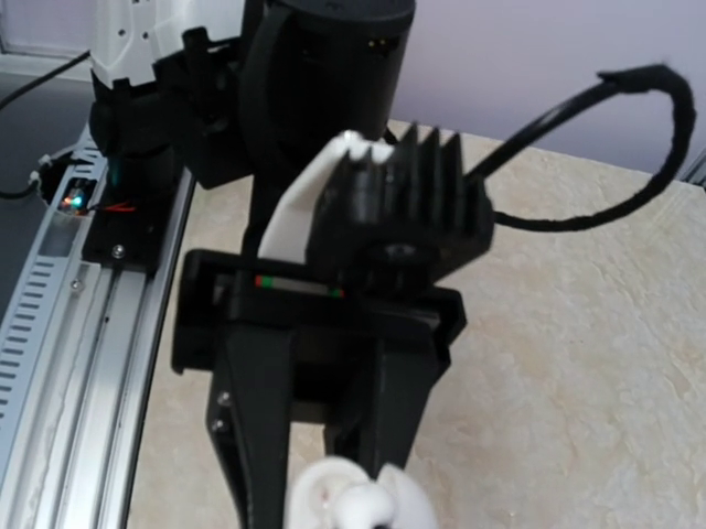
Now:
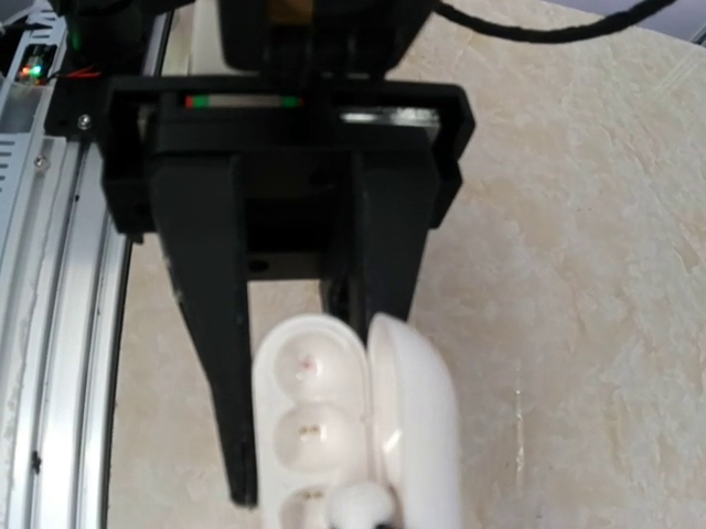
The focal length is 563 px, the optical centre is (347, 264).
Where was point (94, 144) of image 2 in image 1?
[126, 274]
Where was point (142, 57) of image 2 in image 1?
[172, 197]
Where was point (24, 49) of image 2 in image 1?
[68, 181]
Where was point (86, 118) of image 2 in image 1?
[120, 248]
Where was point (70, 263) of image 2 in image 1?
[96, 378]
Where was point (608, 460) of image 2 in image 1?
out of view
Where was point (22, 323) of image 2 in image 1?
[49, 429]
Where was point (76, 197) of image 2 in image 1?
[106, 319]
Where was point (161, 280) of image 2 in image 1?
[179, 399]
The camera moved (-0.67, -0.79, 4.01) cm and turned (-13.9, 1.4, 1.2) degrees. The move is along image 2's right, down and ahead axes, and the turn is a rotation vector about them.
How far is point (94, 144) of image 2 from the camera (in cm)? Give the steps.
Match in image 1: (126, 274)
Lens distortion: too large to triangulate
Depth by eye ~ 41.7 cm
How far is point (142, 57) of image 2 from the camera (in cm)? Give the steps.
Match in image 1: (172, 197)
Lens distortion: too large to triangulate
Depth by eye ~ 44.8 cm
